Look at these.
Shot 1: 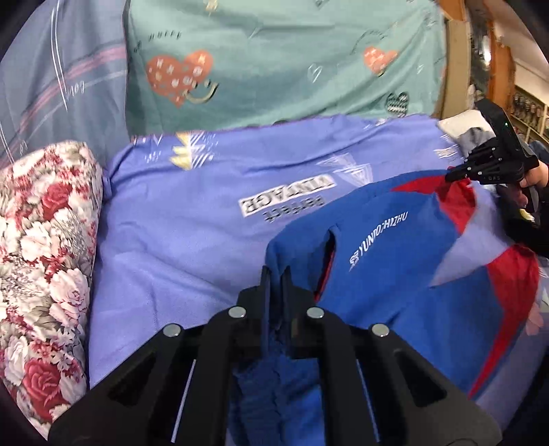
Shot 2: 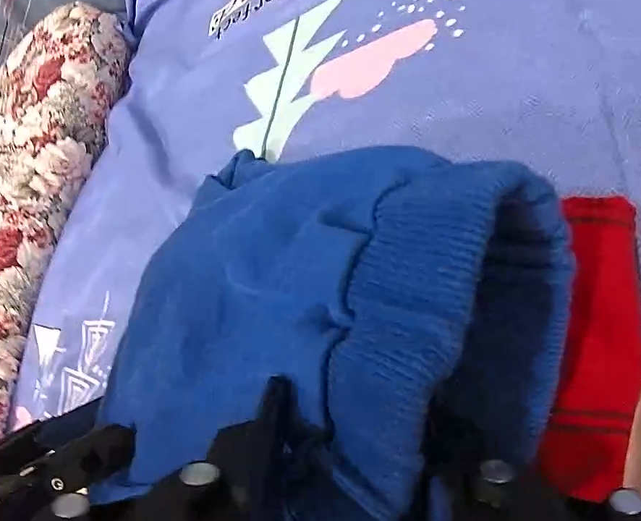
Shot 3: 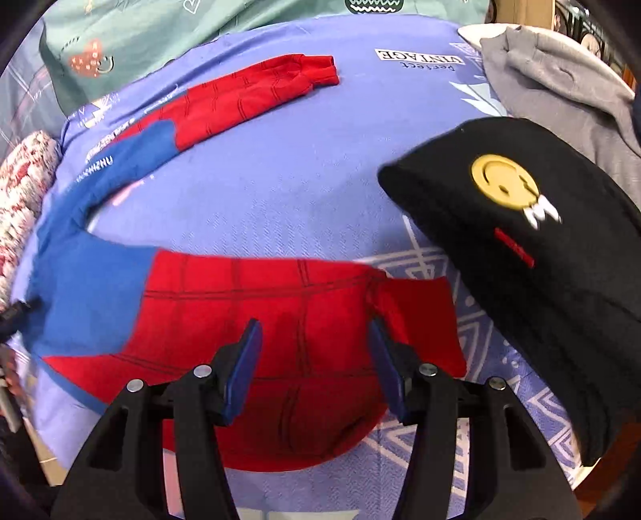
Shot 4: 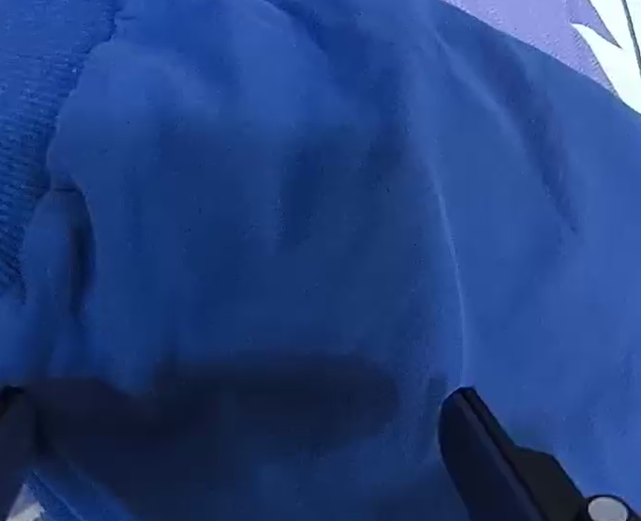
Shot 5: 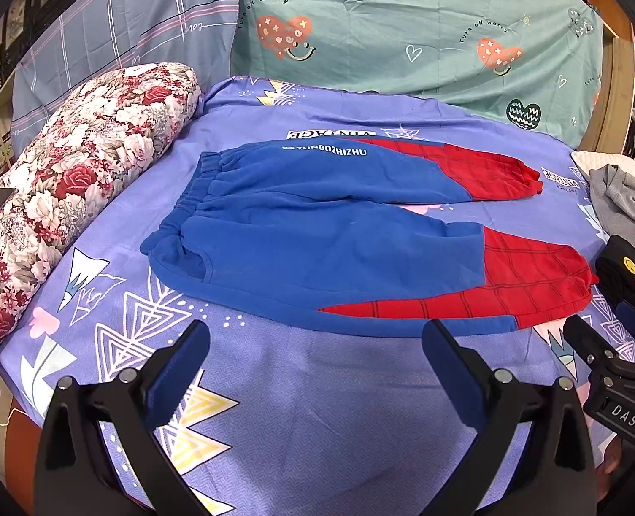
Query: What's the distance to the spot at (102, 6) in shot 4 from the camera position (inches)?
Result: In camera coordinates, the spot at (102, 6) in shot 4 has a depth of 4.7 in.
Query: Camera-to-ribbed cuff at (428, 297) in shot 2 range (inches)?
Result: The z-distance from the camera to the ribbed cuff at (428, 297) in shot 2 is 3.3 in.
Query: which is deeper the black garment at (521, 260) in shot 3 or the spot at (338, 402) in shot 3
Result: Of the two, the black garment at (521, 260) in shot 3 and the spot at (338, 402) in shot 3, the farther is the spot at (338, 402) in shot 3.
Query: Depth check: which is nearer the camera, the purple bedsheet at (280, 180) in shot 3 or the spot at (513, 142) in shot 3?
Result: In the comparison between the purple bedsheet at (280, 180) in shot 3 and the spot at (513, 142) in shot 3, the closer to the camera is the spot at (513, 142) in shot 3.
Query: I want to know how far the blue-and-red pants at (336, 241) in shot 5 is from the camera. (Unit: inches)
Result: Along the camera's viewing axis, the blue-and-red pants at (336, 241) in shot 5 is 10.9 in out.
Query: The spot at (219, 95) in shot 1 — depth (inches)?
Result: The image puts the spot at (219, 95) in shot 1 at a depth of 16.9 in.
